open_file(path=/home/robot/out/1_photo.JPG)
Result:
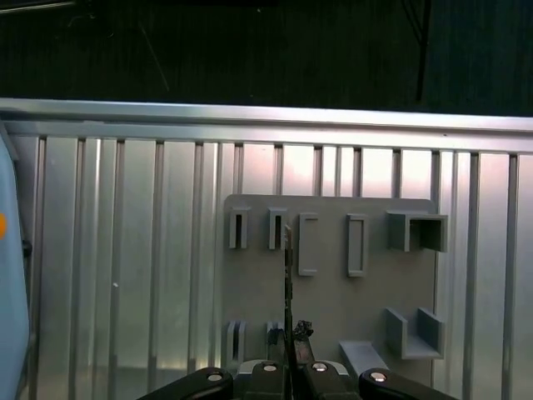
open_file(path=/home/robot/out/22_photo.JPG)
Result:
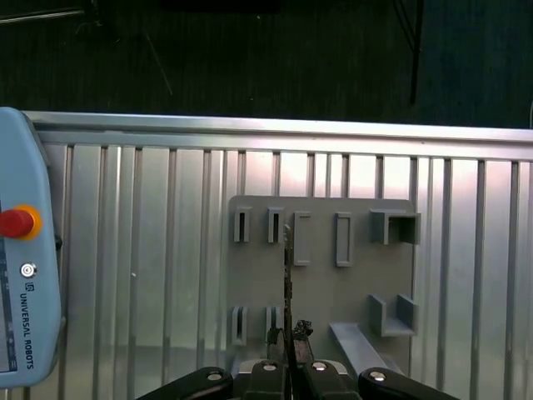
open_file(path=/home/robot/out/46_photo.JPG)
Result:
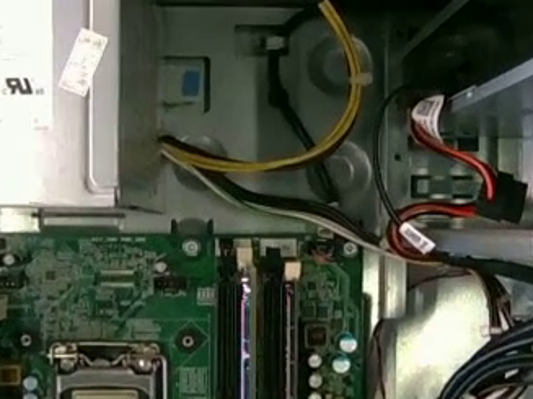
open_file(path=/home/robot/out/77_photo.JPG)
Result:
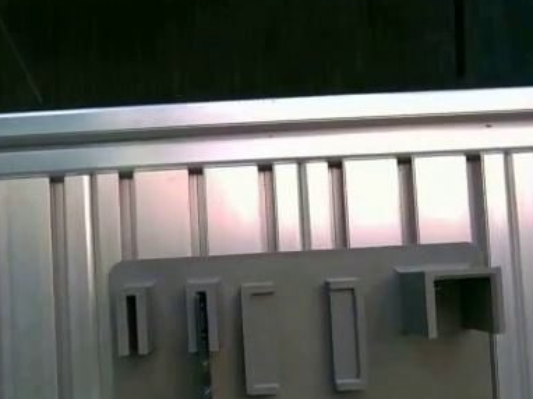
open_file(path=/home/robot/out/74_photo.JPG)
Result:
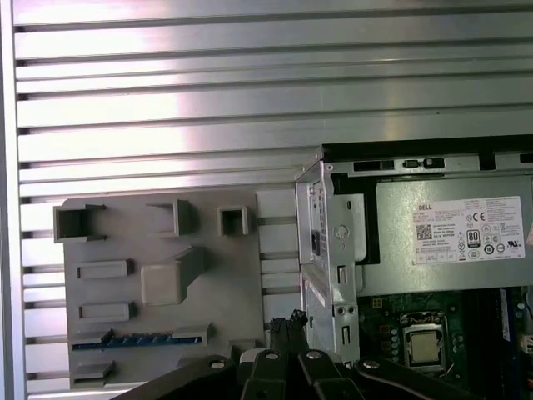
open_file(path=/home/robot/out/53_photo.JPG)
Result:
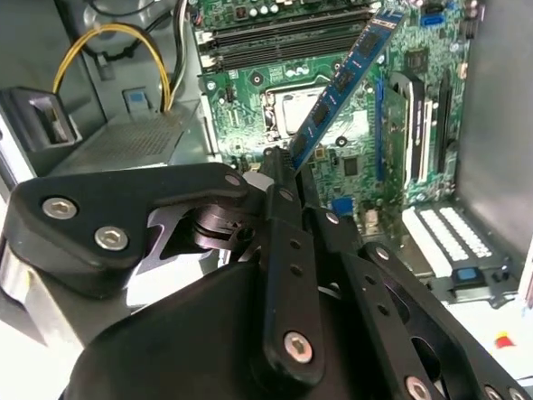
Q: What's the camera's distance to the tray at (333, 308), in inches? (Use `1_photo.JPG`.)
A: 12.7 inches
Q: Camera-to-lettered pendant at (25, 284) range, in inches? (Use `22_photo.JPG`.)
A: 13.3 inches
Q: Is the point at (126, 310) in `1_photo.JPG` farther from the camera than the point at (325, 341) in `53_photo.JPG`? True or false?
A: true
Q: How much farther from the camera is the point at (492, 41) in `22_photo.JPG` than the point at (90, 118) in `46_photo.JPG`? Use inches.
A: 40.7 inches
